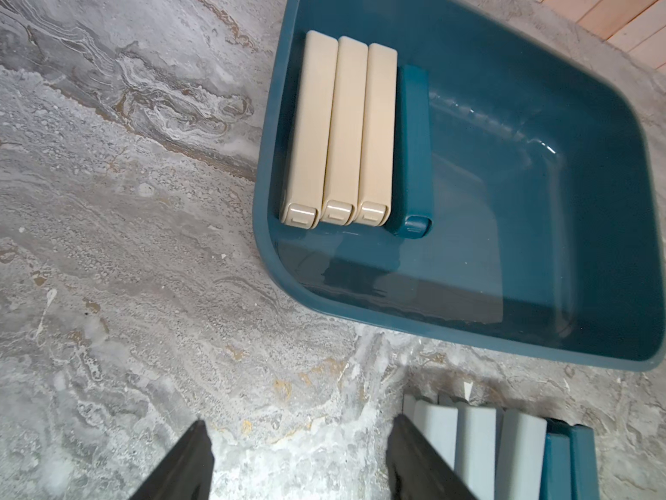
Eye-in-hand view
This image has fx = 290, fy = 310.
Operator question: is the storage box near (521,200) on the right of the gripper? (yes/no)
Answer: yes
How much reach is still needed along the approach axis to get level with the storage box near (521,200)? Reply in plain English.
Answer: Along where the gripper points, the separation between its tips and the storage box near (521,200) is 23.1cm.
